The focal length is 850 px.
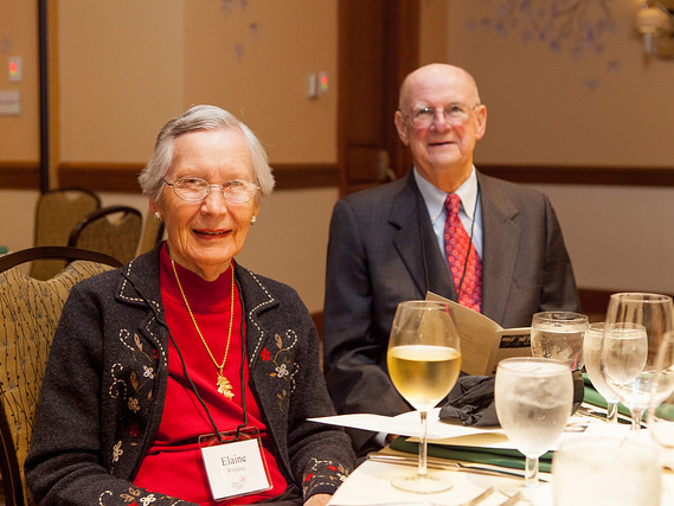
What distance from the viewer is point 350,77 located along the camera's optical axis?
19.2ft

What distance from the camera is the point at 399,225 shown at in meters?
2.28

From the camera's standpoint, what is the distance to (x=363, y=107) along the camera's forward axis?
20.1 ft

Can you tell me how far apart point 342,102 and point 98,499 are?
4591 millimetres

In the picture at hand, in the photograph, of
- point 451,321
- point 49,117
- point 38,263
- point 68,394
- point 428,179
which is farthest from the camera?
point 49,117

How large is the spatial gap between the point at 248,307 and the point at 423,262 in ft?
2.49

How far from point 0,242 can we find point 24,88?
0.99m

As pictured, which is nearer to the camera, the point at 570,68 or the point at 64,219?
the point at 64,219

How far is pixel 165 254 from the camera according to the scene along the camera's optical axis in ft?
5.27

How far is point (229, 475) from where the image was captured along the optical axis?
1404 mm

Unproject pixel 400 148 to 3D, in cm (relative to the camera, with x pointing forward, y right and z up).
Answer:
(655, 49, 81)

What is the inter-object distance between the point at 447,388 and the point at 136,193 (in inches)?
146

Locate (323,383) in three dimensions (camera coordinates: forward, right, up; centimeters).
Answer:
(164, -3, -25)

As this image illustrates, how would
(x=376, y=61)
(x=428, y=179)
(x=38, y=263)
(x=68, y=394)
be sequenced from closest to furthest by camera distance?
(x=68, y=394) < (x=428, y=179) < (x=38, y=263) < (x=376, y=61)

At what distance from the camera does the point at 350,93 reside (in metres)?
5.88

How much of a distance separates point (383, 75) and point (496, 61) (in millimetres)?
1118

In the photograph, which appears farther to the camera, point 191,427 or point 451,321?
point 191,427

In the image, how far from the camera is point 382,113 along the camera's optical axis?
255 inches

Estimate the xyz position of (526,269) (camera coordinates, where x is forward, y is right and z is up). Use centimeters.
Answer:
(230, 51, -4)

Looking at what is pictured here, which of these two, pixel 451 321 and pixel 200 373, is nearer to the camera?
pixel 451 321

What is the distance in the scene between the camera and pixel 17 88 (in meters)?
5.19

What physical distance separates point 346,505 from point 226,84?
3.76 meters

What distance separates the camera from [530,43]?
686 centimetres
